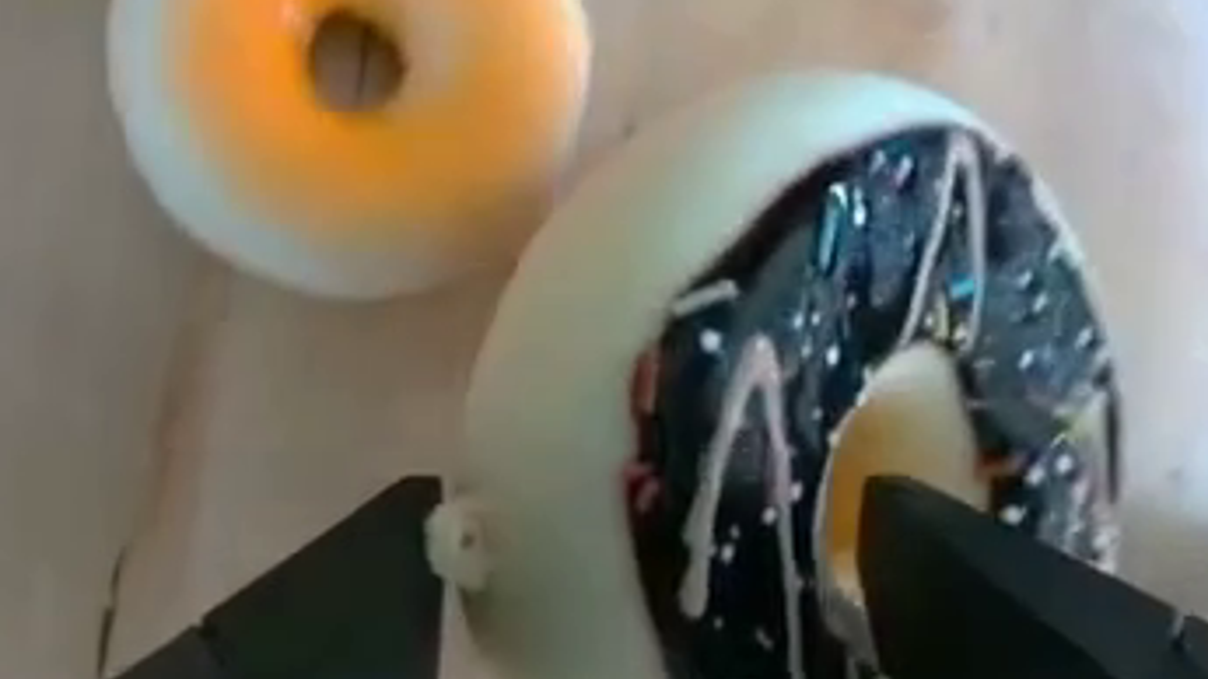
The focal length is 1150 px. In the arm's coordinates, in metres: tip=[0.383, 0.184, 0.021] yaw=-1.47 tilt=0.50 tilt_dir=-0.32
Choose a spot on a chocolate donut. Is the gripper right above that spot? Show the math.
Chocolate donut: at (758, 523)
Spot straight below the gripper: (675, 539)
Offset right in the picture ≈ 0.004 m
Offset up in the picture ≈ 0.002 m
Picture right, in the arm's axes = (cos(yaw), sin(yaw)) = (cos(-1.47), sin(-1.47)) = (0.101, -0.995)
Picture up, in the arm's axes = (-sin(yaw), cos(yaw)) = (0.995, 0.101)
Move = offset right · picture right + offset up · picture up = 0.004 · (0.101, -0.995) + 0.002 · (0.995, 0.101) = (0.002, -0.004) m
Target = tip + move = (0.383, 0.184) + (0.002, -0.004) = (0.385, 0.180) m
Length of the move = √(0.002² + (-0.004)²) = 0.004 m
Lined up (within 0.02 m)? 0.004 < 0.02, so yes
